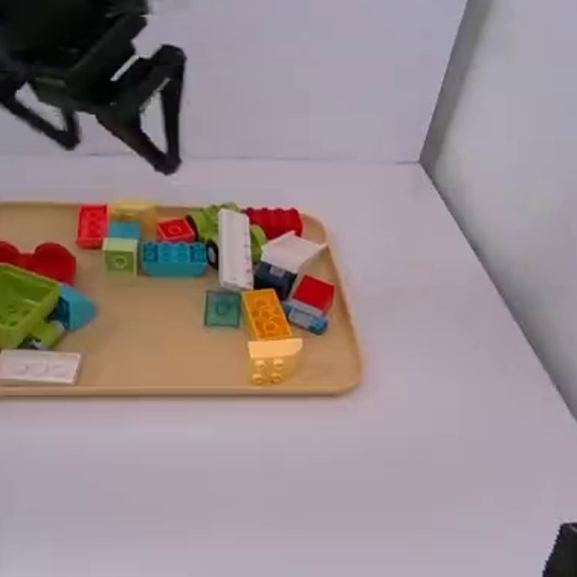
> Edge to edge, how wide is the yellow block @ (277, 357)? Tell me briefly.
In reality, the yellow block @ (277, 357) is 0.041 m wide.
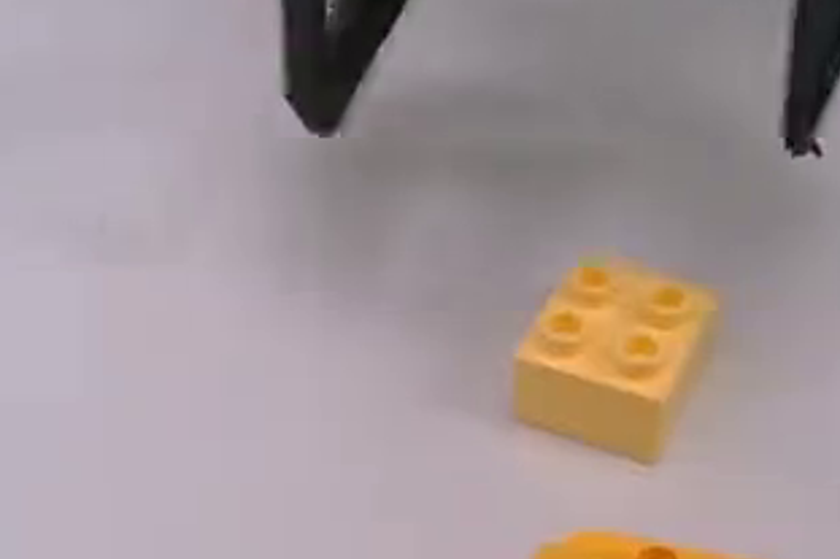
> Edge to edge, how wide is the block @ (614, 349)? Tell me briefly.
In reality, the block @ (614, 349) is 0.035 m wide.
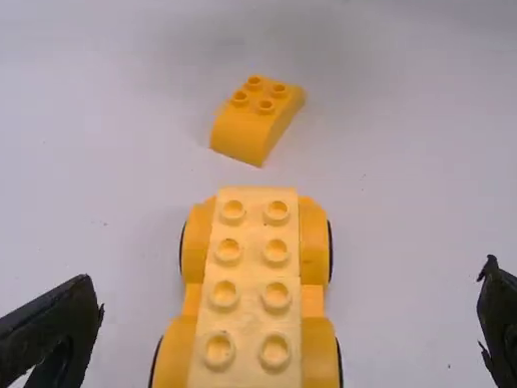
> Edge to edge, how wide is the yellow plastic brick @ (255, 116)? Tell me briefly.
In reality, the yellow plastic brick @ (255, 116) is 0.036 m wide.
